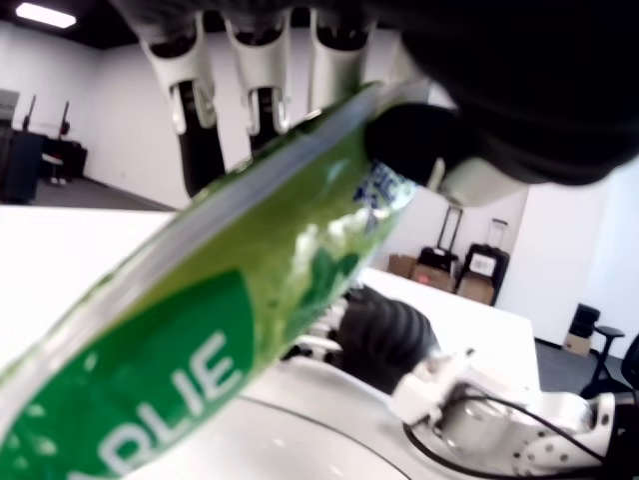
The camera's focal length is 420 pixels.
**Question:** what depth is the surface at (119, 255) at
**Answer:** around 530 mm

